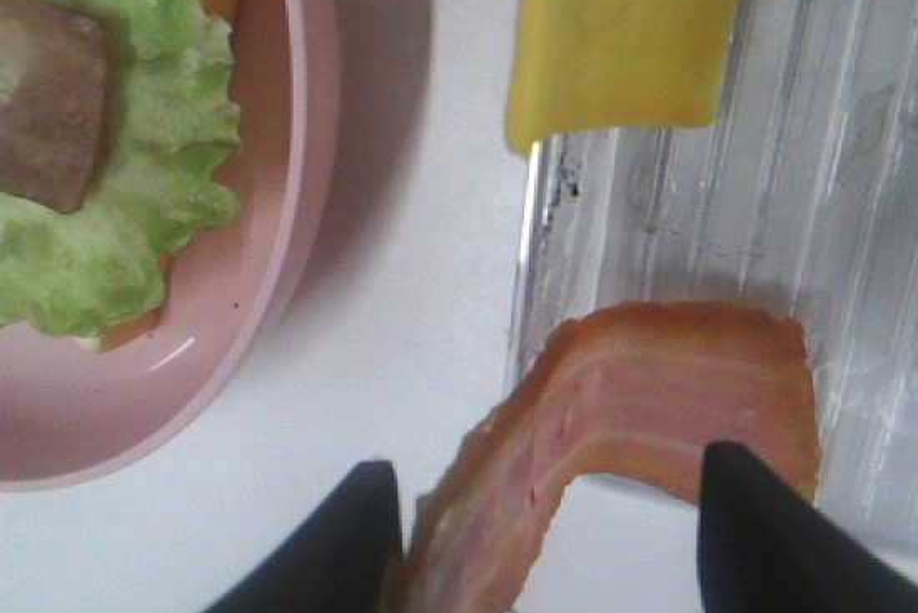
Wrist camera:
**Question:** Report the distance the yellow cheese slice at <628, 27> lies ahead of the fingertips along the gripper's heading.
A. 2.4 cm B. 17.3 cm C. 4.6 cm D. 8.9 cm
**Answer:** C

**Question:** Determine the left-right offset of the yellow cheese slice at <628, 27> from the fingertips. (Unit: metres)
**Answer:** Right: 0.017 m.

